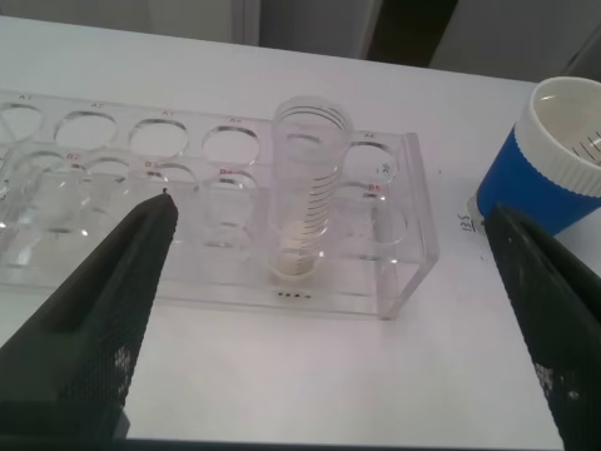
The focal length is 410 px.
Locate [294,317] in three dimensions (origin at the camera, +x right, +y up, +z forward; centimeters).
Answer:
(-0.3, -5.2, 22.9)

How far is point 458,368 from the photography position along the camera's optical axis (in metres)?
0.226

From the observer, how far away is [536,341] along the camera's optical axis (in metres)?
0.097

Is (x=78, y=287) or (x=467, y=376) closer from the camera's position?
(x=78, y=287)

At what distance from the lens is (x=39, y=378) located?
0.216 ft

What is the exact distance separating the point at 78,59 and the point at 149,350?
0.801 feet

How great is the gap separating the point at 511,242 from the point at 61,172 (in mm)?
190

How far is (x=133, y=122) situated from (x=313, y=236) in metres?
0.109

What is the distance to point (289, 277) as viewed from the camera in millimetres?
211

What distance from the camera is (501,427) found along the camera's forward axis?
0.695 feet

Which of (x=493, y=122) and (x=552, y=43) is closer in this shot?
(x=493, y=122)

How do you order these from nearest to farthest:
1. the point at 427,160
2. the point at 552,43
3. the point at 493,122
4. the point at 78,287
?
the point at 78,287
the point at 427,160
the point at 493,122
the point at 552,43

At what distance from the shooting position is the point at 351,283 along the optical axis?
238 mm

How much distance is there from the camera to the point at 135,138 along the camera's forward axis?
0.686 ft

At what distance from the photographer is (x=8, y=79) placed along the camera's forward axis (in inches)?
11.65

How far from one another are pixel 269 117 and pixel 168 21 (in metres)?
0.858

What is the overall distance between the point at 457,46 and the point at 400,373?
1.346 m

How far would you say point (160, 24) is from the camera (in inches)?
40.76

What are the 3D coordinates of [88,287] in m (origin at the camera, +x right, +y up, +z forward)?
(-0.045, -0.013, 0.085)

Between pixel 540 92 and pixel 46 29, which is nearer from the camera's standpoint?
pixel 540 92

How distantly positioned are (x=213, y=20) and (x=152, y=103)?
0.647 metres

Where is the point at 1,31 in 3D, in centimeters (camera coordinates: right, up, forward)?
(-24.0, 15.5, 32.2)

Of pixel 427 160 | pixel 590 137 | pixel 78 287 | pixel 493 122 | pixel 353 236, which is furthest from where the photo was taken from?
pixel 493 122
